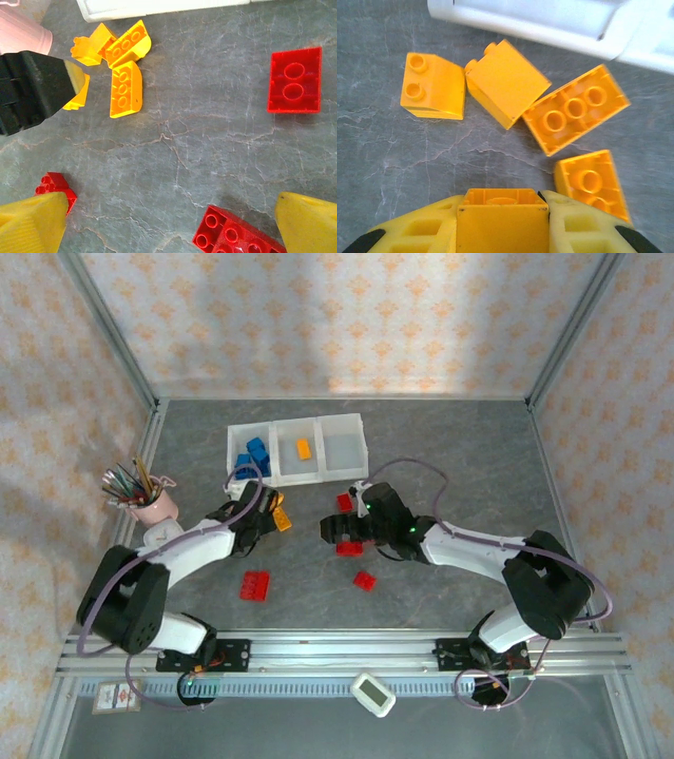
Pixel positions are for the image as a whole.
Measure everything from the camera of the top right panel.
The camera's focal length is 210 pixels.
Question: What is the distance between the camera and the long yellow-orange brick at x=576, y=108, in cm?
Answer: 13.1 cm

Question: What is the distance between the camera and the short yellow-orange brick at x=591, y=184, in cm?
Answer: 12.3 cm

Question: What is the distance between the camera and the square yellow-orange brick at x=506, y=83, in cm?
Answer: 11.7 cm

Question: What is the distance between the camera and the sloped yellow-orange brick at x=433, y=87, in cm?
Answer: 11.5 cm

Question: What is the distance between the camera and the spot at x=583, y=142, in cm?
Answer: 14.7 cm

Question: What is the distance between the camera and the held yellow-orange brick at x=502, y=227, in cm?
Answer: 7.3 cm

